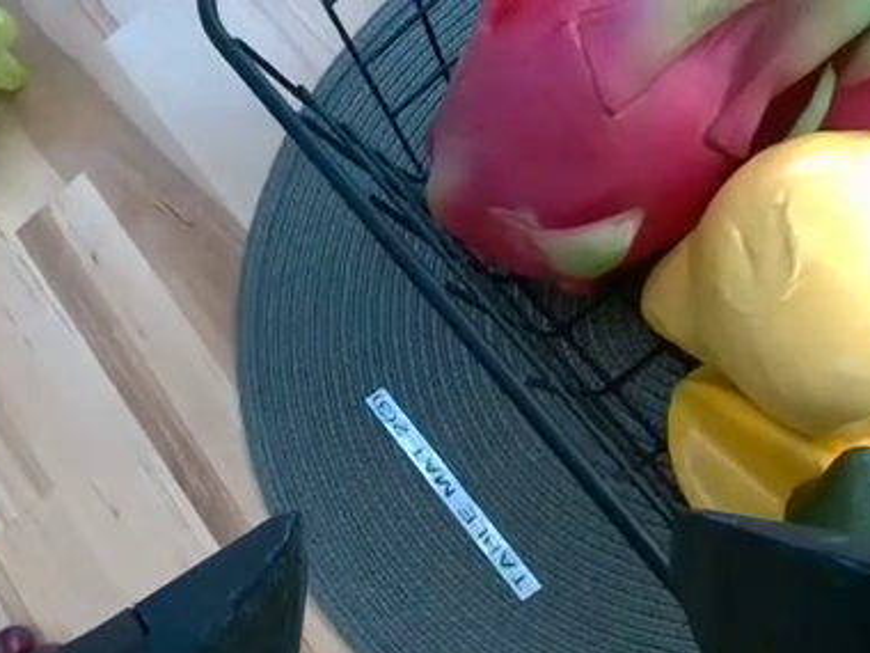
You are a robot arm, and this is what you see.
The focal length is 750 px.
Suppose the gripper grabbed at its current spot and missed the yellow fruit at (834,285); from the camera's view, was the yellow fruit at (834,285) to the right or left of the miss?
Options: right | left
right
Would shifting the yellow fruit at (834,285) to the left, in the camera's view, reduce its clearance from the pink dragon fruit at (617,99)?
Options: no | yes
yes
